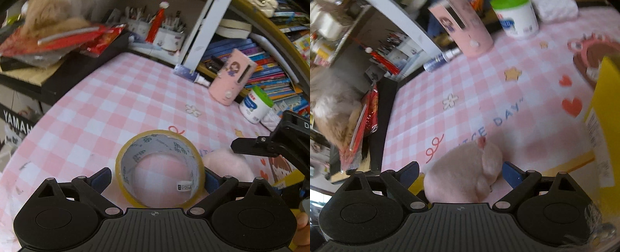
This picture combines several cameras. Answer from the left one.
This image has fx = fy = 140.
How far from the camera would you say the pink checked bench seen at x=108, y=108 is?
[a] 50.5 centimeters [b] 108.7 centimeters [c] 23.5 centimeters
[c] 23.5 centimeters
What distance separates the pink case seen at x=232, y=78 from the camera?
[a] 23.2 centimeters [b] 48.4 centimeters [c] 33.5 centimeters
[c] 33.5 centimeters
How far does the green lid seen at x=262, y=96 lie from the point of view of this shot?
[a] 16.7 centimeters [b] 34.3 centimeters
[b] 34.3 centimeters
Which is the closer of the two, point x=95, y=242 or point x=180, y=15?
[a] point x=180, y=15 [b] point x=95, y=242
[b] point x=95, y=242
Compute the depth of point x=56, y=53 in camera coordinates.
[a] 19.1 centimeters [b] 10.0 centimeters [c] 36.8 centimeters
[a] 19.1 centimeters
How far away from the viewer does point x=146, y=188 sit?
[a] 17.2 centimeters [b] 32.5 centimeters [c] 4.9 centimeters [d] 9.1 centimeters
[a] 17.2 centimeters
